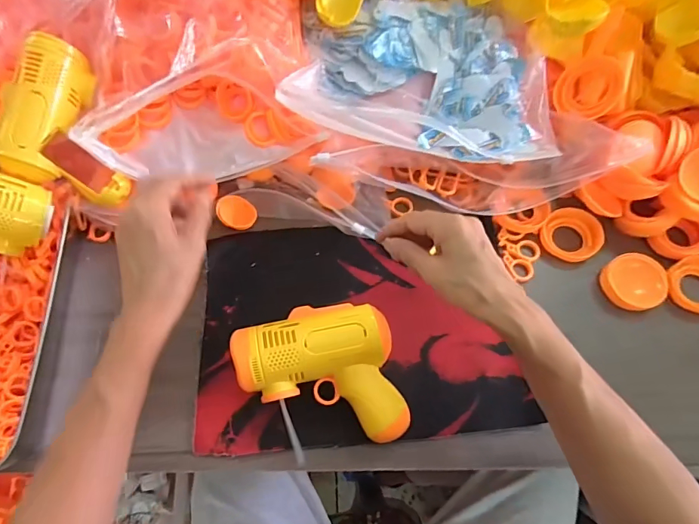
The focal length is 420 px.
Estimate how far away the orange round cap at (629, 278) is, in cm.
42.6
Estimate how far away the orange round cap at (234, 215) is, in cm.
47.1
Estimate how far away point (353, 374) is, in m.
0.349
